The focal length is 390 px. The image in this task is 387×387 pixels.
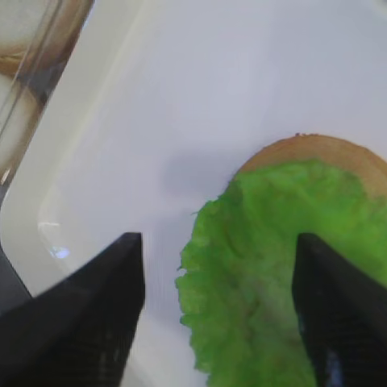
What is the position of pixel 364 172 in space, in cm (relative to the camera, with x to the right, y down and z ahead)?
(6.6, -0.8, 14.9)

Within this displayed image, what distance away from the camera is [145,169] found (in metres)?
0.243

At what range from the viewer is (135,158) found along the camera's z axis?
0.249 metres

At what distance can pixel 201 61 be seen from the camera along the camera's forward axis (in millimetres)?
222

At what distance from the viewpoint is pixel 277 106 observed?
19.3 cm

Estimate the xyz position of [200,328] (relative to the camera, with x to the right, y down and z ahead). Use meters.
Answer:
(0.003, 0.064, 0.190)

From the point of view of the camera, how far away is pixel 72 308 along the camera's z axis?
7.6 cm

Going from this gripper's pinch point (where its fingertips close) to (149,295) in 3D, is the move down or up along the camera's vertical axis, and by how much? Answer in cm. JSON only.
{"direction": "down", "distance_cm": 3.8}

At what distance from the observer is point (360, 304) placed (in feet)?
0.250

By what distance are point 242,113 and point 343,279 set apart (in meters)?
0.133

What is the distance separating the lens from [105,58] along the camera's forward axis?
26.1 centimetres

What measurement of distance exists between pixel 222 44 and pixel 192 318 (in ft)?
0.474

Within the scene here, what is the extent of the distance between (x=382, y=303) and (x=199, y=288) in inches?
4.75

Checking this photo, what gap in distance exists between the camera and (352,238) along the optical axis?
14.9 cm

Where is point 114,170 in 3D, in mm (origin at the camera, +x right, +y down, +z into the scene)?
(-51, -15, 259)

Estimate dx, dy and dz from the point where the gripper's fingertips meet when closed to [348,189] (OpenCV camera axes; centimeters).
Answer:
(5.3, -2.3, 2.7)

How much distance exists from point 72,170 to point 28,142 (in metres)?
0.034

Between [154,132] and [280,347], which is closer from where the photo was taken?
[280,347]

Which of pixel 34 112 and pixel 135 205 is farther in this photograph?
pixel 34 112

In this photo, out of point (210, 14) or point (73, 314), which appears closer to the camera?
point (73, 314)

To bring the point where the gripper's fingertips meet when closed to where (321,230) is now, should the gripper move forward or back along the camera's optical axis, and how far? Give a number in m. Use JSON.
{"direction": "forward", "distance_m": 0.033}

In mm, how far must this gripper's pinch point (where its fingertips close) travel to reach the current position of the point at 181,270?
104

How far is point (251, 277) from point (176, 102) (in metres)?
0.114

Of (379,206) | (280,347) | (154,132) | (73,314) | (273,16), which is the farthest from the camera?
(154,132)

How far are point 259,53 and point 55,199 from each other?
17.9 cm

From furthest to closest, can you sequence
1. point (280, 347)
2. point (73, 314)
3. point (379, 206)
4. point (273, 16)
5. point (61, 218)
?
point (61, 218) > point (273, 16) > point (280, 347) > point (379, 206) > point (73, 314)

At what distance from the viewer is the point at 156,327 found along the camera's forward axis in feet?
0.757
